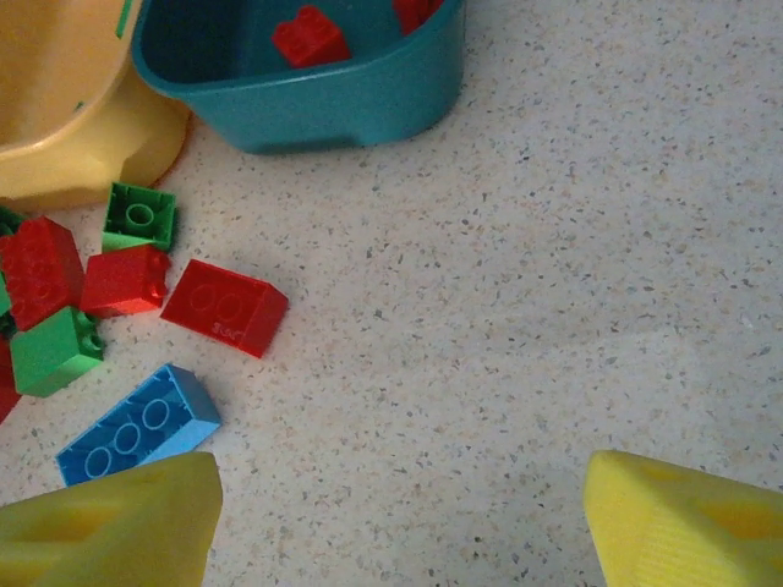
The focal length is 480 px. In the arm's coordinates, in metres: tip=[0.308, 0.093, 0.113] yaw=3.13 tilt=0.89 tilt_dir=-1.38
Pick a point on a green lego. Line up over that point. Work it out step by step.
Green lego: at (61, 349)
Spot straight below the gripper: (464, 490)
Gap right in the picture ~ -0.196 m
Gap up in the picture ~ 0.067 m
Picture right, in the arm's axes = (cos(yaw), sin(yaw)) = (cos(3.13), sin(3.13)) = (-1.000, 0.012)
Picture up, in the arm's axes = (-sin(yaw), cos(yaw)) = (-0.012, -1.000)
Move = gap right * picture right + gap up * picture up = -0.196 * (-1.000, 0.012) + 0.067 * (-0.012, -1.000) = (0.195, -0.069) m
Goal = tip + move = (0.308, 0.093) + (0.195, -0.069) = (0.503, 0.024) m
Distance to move = sqrt(0.195**2 + (-0.069)**2) = 0.207 m
Lined up before moving (within 0.02 m)? 0.207 >= 0.02, so no
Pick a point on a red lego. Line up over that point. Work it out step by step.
Red lego: at (233, 308)
Spot straight below the gripper: (464, 490)
Gap right in the picture ~ -0.096 m
Gap up in the picture ~ 0.076 m
Picture right, in the arm's axes = (cos(yaw), sin(yaw)) = (cos(3.13), sin(3.13)) = (-1.000, 0.012)
Picture up, in the arm's axes = (-sin(yaw), cos(yaw)) = (-0.012, -1.000)
Move = gap right * picture right + gap up * picture up = -0.096 * (-1.000, 0.012) + 0.076 * (-0.012, -1.000) = (0.095, -0.077) m
Goal = tip + move = (0.308, 0.093) + (0.095, -0.077) = (0.403, 0.016) m
Distance to move = sqrt(0.095**2 + (-0.077)**2) = 0.122 m
Lined up before moving (within 0.02 m)? 0.122 >= 0.02, so no
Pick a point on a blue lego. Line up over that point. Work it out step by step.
Blue lego: at (169, 415)
Spot straight below the gripper: (464, 490)
Gap right in the picture ~ -0.120 m
Gap up in the picture ~ 0.030 m
Picture right, in the arm's axes = (cos(yaw), sin(yaw)) = (cos(3.13), sin(3.13)) = (-1.000, 0.012)
Picture up, in the arm's axes = (-sin(yaw), cos(yaw)) = (-0.012, -1.000)
Move = gap right * picture right + gap up * picture up = -0.120 * (-1.000, 0.012) + 0.030 * (-0.012, -1.000) = (0.120, -0.031) m
Goal = tip + move = (0.308, 0.093) + (0.120, -0.031) = (0.428, 0.062) m
Distance to move = sqrt(0.120**2 + (-0.031)**2) = 0.124 m
Lined up before moving (within 0.02 m)? 0.124 >= 0.02, so no
